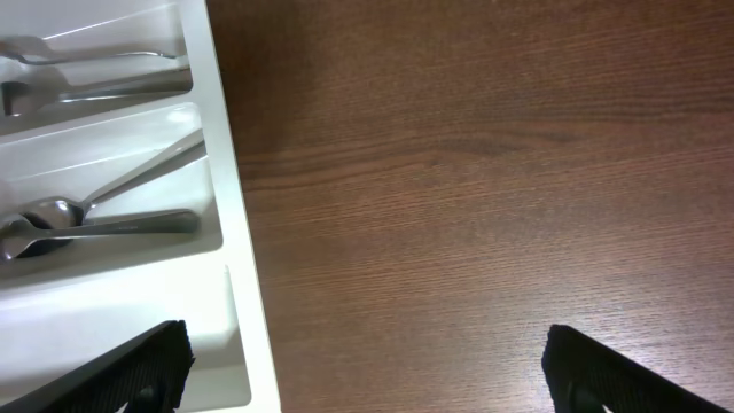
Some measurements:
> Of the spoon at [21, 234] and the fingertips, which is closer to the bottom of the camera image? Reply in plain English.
The fingertips are nearer the bottom of the camera image than the spoon at [21, 234].
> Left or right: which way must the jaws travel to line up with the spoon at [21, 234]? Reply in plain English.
For alignment with the spoon at [21, 234], the direction of travel is left.
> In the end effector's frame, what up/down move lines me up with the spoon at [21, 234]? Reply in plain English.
The gripper's vertical error to the spoon at [21, 234], expressed in its own frame, is 7.4 centimetres down.
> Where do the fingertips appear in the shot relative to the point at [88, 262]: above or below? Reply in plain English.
In the shot, the fingertips are below the point at [88, 262].
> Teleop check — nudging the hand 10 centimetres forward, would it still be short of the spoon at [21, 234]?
Yep.
